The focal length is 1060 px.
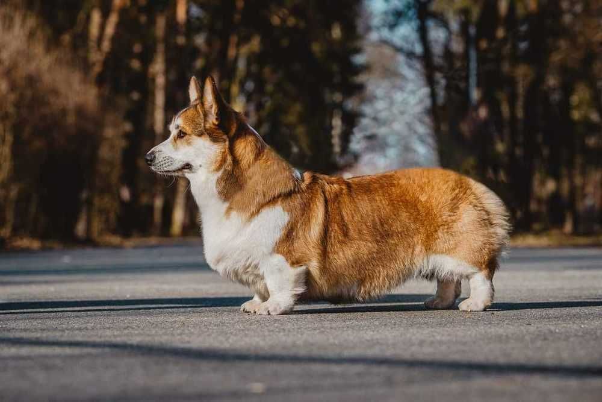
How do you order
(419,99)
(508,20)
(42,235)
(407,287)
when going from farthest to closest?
(419,99) > (508,20) > (42,235) > (407,287)

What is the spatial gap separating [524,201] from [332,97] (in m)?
14.1

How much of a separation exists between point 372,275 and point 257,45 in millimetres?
29133

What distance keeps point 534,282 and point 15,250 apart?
14128mm

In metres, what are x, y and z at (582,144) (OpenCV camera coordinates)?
(11.34, -2.26, 42.59)

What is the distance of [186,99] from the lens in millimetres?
38812

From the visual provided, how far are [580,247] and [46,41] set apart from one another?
45.7 feet

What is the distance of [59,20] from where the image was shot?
3266 cm

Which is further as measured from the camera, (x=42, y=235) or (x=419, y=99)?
(x=419, y=99)

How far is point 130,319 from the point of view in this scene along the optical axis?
26.1 feet

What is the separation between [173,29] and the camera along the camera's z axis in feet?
113

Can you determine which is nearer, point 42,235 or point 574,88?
point 42,235

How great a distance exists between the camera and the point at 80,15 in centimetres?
3256

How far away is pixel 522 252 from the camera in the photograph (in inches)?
896

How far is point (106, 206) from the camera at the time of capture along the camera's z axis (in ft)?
99.4

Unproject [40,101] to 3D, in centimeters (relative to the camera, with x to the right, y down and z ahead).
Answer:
(-604, -230, 2445)

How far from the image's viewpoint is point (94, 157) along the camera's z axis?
2723 centimetres

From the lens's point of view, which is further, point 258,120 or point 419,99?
point 419,99

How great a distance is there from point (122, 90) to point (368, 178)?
26.7m

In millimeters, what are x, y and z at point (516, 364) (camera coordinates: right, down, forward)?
(1059, 804, 5188)

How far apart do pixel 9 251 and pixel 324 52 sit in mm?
18069

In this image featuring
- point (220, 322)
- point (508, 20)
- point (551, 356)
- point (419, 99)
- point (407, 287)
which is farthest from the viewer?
point (419, 99)

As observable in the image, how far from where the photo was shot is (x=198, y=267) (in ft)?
56.2
